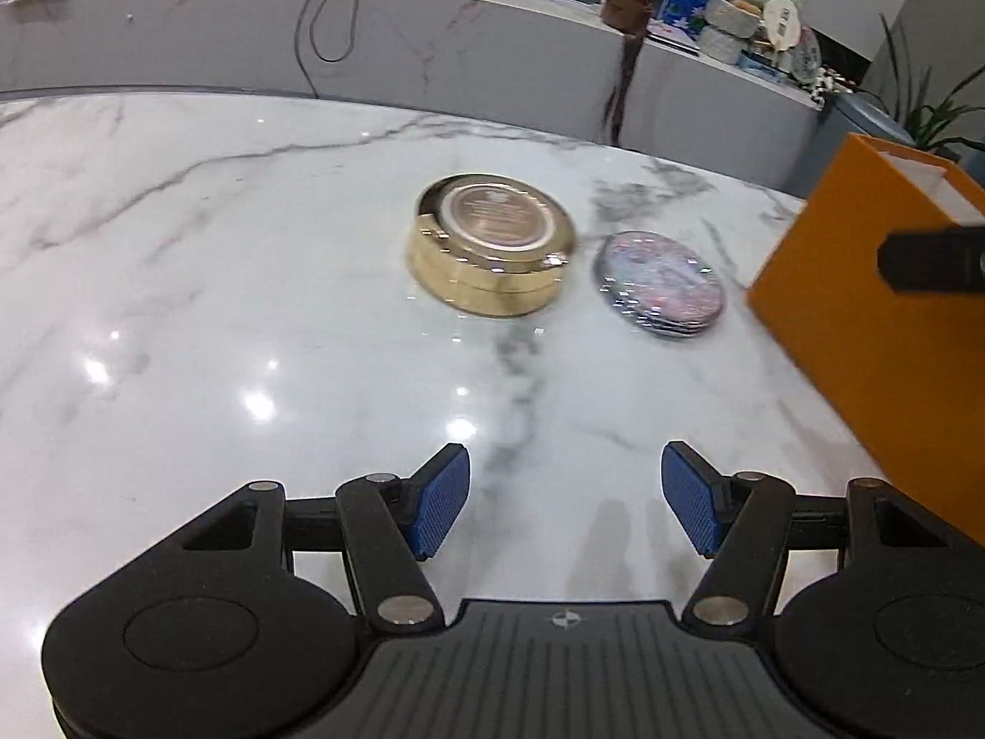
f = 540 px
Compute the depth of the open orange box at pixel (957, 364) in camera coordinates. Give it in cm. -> 19.2 centimetres
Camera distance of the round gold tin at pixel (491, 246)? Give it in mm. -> 216 millimetres
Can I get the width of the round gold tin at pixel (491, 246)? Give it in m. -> 0.068 metres
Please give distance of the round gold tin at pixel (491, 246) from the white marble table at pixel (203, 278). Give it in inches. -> 5.0 inches
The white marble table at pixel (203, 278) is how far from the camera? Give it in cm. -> 19.1 centimetres
